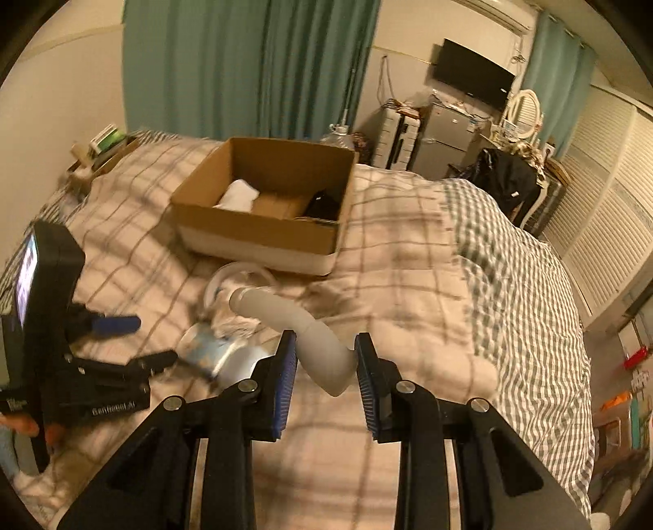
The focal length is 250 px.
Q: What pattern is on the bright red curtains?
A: The curtains are teal, not red, and look plain.
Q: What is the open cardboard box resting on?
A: The open cardboard box is resting on the plaid bedding on the bed.
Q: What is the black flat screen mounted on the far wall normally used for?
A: It is normally used for watching shows or videos.
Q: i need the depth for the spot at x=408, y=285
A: 28.2 cm
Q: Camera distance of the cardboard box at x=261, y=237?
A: 28.2 cm
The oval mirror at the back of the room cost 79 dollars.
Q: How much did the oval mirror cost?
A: 79 dollars
